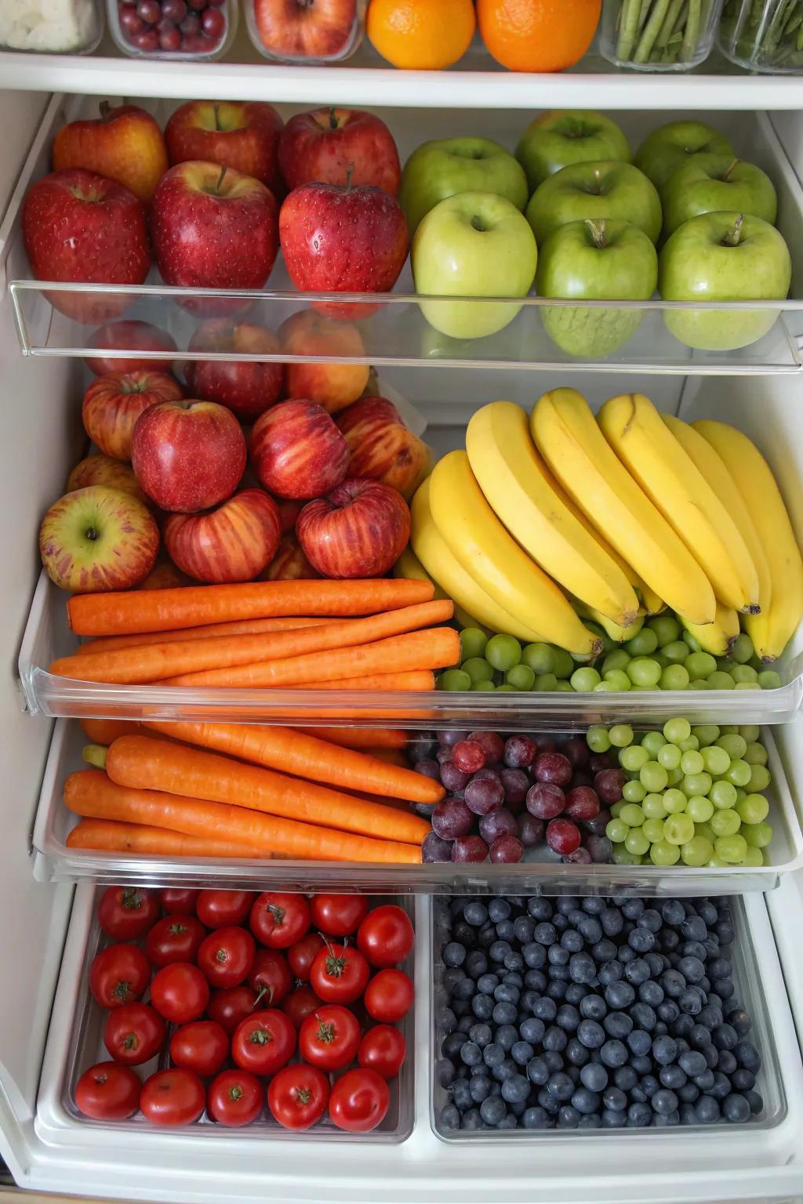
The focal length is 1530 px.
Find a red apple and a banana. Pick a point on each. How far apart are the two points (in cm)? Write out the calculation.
Red apple: pixel (85, 240), depth ≈ 81.0 cm
Banana: pixel (616, 502), depth ≈ 87.5 cm
Offset in the image plane ≈ 32.0 cm
Depth offset = 87.5 - 81.0 = 6.5 cm
Straight-line distance = √(offset in the image plane² + depth offset²) = √(32.0² + 6.5²) = 32.7 cm
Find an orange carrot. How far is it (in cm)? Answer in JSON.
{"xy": [242, 647], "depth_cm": 92.0}
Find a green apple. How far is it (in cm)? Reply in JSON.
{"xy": [474, 262], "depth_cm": 79.3}
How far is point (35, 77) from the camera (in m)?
0.73
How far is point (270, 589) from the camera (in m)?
0.93
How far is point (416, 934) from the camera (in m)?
0.96
